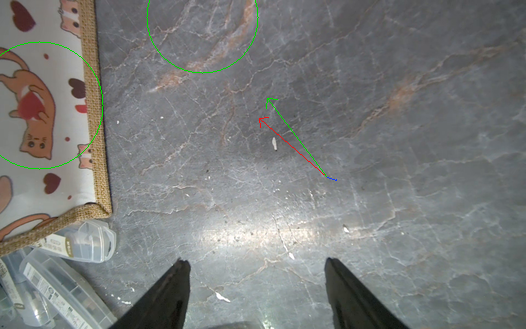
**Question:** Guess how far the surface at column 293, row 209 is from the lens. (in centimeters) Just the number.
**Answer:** 14.7

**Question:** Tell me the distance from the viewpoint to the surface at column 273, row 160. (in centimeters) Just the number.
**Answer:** 14.3

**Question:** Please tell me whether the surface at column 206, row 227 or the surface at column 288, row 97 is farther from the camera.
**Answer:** surface at column 206, row 227

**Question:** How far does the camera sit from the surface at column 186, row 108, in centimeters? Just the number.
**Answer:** 15.0

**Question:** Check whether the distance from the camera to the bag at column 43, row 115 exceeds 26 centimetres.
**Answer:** nope

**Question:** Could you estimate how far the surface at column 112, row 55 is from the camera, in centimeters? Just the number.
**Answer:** 15.5

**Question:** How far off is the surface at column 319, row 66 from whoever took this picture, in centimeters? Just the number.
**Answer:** 12.3

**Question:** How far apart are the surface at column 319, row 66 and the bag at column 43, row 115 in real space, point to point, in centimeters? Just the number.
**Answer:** 20.4

